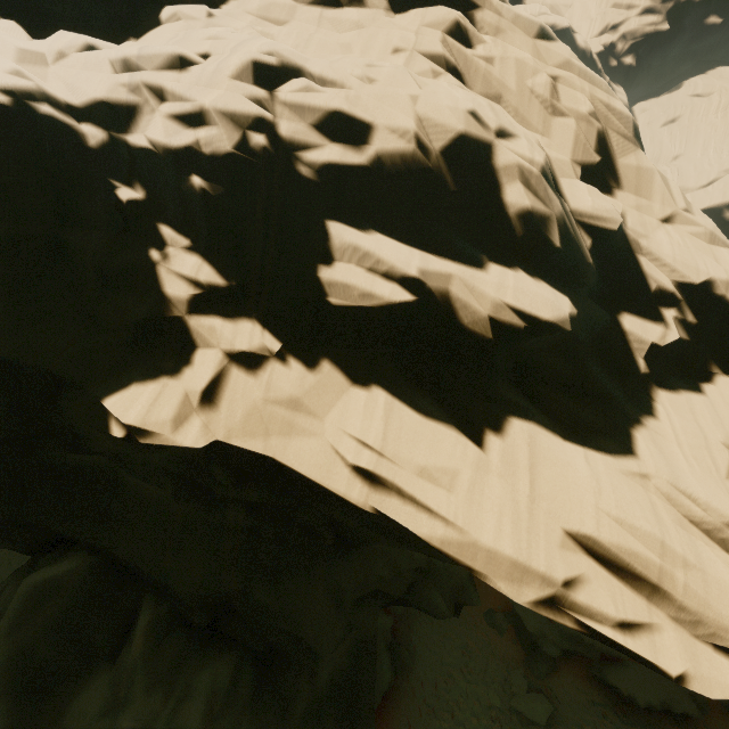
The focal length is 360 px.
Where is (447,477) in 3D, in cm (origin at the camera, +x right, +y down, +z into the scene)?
(166, 227, 732)

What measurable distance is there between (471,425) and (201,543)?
8.15m

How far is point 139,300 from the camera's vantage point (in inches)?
309

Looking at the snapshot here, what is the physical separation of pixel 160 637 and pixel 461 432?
956cm

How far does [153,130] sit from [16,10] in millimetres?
6870

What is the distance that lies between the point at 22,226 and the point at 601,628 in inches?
562

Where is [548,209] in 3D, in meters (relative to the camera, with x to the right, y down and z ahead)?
(4.19, -3.54, 8.30)

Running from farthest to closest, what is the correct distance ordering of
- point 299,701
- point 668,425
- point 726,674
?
point 299,701 > point 668,425 > point 726,674

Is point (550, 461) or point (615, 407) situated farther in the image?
point (615, 407)

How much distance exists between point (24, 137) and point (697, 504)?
51.8ft

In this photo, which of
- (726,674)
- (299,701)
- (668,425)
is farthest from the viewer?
(299,701)

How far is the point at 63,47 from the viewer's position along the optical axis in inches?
334

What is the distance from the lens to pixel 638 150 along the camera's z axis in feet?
39.2

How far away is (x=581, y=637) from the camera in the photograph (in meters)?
19.3

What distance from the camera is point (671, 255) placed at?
10320 millimetres

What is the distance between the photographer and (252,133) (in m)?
7.38

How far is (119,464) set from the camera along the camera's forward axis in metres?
8.57

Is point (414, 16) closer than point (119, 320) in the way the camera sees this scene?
No

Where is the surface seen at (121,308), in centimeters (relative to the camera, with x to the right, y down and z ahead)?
(-525, -122, 787)

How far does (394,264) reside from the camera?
738 cm

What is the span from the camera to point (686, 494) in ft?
25.9

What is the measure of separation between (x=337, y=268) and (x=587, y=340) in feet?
21.1

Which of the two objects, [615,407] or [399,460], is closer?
[399,460]
